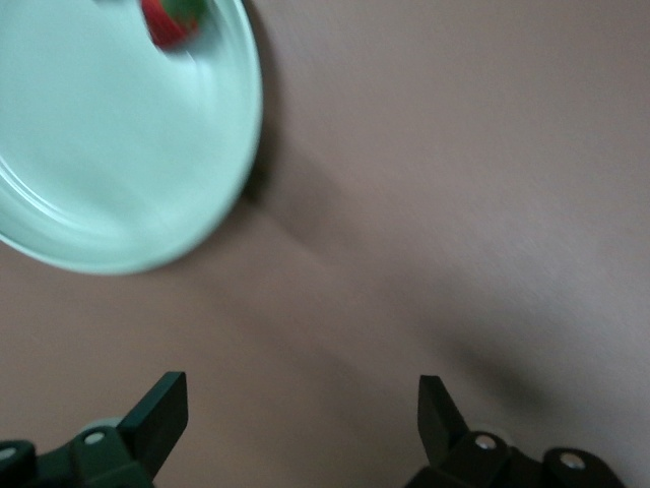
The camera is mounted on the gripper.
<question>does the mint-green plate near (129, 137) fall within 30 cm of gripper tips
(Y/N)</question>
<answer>Y</answer>
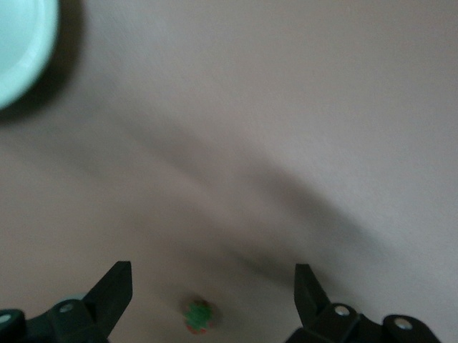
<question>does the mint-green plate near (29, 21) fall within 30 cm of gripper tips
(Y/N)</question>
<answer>Y</answer>
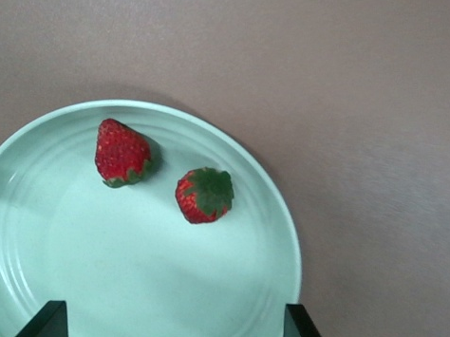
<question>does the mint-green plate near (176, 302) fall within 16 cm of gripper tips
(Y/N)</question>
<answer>Y</answer>
